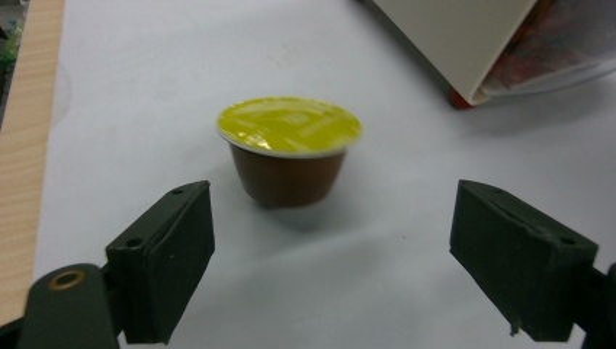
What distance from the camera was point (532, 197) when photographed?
14.6 cm

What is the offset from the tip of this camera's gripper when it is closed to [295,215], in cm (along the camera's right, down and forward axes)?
(-1.5, 1.1, 2.1)

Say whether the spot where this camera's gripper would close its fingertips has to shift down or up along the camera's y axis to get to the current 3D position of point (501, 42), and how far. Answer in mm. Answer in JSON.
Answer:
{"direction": "up", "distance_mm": 60}

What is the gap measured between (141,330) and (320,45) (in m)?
0.181

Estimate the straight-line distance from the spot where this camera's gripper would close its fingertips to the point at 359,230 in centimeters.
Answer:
2.8

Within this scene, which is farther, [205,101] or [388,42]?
[388,42]

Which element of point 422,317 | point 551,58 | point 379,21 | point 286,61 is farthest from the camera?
point 379,21

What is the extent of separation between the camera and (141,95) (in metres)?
0.166

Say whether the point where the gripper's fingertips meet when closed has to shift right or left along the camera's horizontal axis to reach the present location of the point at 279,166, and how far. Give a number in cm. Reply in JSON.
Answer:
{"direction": "left", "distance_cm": 1.9}

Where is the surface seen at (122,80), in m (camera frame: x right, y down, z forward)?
(-0.101, -0.051, 0.171)

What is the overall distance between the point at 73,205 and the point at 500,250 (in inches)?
6.03

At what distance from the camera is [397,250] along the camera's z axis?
127mm

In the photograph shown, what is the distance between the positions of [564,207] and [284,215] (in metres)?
0.129

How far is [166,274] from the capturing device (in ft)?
0.222

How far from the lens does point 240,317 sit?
11.0 centimetres

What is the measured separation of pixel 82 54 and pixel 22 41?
0.070m

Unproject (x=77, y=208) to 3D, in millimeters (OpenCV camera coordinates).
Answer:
(-94, 14, 129)

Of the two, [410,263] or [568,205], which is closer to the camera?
[410,263]

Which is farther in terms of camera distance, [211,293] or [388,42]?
[388,42]

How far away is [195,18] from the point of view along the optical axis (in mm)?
208

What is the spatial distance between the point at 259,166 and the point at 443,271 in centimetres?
8.4

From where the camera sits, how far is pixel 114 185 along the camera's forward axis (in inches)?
5.34

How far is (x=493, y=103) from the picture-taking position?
0.590 feet

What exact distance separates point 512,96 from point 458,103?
0.133 ft

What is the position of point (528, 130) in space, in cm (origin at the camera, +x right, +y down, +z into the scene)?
(12.1, -2.4, 17.0)

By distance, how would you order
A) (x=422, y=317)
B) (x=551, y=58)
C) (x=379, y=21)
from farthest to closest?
(x=379, y=21)
(x=551, y=58)
(x=422, y=317)

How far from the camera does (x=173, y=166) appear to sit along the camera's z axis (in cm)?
14.3
